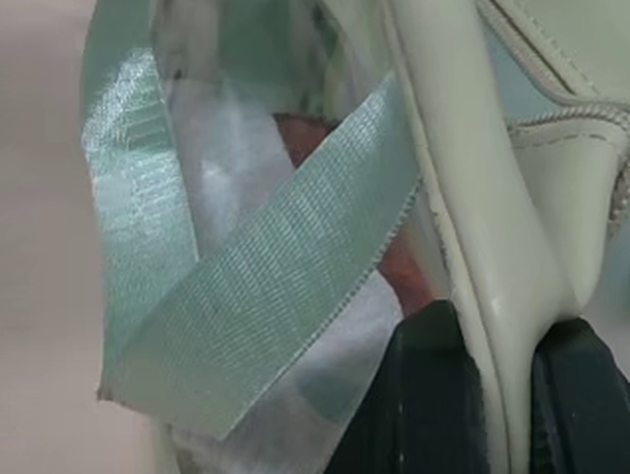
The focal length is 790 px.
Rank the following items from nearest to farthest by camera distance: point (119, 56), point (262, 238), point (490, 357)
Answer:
point (490, 357) → point (262, 238) → point (119, 56)

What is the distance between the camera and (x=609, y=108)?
99 mm

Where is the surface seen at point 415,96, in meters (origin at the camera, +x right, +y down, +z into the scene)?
(0.012, -0.016, 0.091)

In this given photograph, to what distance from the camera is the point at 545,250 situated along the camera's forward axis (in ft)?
0.263

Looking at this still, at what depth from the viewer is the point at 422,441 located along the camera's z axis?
6.4cm

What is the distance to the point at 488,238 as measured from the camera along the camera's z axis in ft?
0.255

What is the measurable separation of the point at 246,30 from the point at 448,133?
5.14 inches

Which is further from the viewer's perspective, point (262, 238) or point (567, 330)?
point (262, 238)

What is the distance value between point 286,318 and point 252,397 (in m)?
0.015

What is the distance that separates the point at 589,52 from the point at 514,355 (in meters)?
0.060

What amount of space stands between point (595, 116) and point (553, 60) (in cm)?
1.9

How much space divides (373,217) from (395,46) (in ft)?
0.070

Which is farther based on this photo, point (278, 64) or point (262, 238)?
point (278, 64)

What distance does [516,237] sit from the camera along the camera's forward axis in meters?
0.079

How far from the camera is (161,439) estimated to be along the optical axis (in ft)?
0.717

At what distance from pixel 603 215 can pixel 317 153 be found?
3.8cm

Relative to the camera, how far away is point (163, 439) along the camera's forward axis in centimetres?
21.8

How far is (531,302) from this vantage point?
76 millimetres

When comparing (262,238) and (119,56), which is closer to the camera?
(262,238)

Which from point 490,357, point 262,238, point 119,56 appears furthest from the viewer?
point 119,56

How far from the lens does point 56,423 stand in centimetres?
22.2

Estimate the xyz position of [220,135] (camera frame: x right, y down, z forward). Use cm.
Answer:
(-2.4, -2.7, 20.9)

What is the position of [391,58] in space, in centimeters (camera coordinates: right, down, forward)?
(1.0, -2.3, 9.8)
